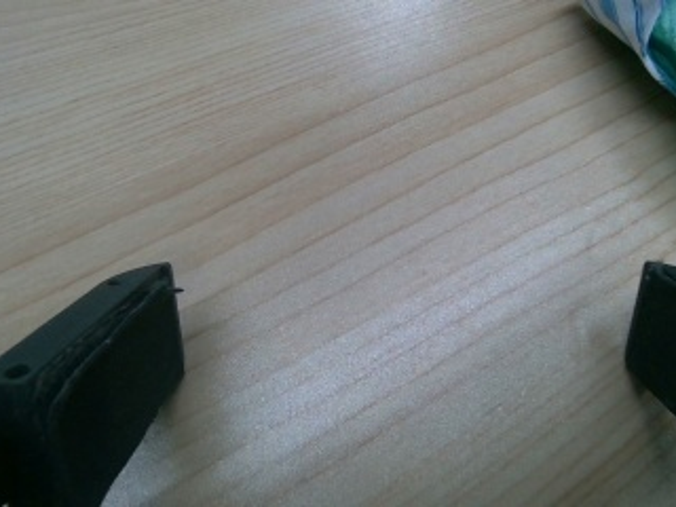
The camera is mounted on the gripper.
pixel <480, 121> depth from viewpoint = 12.5 cm
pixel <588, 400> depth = 9.2 cm
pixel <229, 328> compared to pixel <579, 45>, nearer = pixel <229, 328>
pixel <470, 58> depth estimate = 13.5 cm
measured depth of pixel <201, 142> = 12.6 cm
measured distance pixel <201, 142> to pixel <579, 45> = 11.6 cm
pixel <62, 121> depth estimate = 13.1 cm
